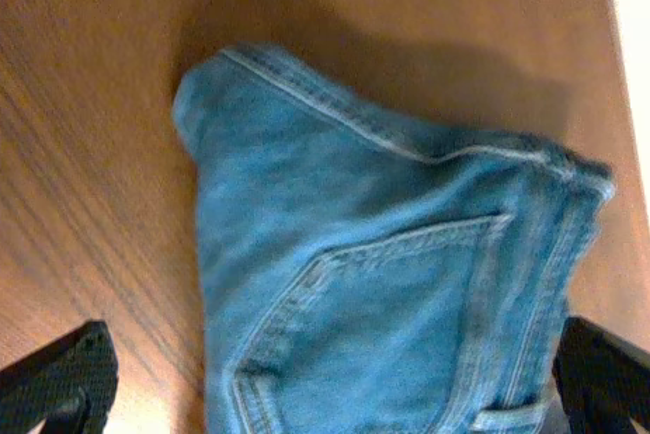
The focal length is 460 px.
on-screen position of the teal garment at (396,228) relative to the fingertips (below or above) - Above.
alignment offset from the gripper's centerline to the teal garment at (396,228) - 2.7 centimeters right, 4.1 centimeters down.
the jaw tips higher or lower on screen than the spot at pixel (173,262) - Lower.
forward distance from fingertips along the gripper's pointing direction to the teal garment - 11.2 centimeters.
